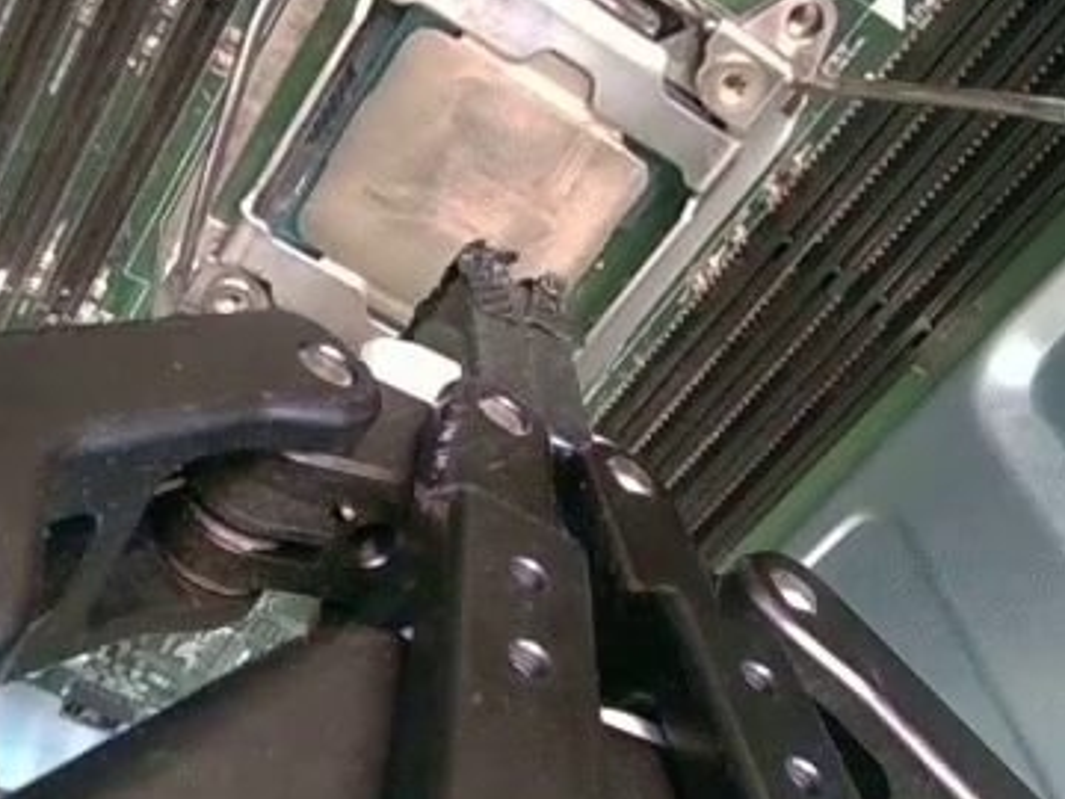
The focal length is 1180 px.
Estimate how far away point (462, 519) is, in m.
0.10
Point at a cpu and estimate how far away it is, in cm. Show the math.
Position in the image: (460, 155)
Opposite edges: (355, 112), (589, 262)
Apparent size = sqrt((589 - 355)^2 + (262 - 112)^2) = 278 px
True size: about 4.3 cm
Distance = focal length * true size / apparent size = 1180 * 4.3 / 278 = 18.3 cm
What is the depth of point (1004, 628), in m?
0.17
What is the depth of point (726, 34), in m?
0.17
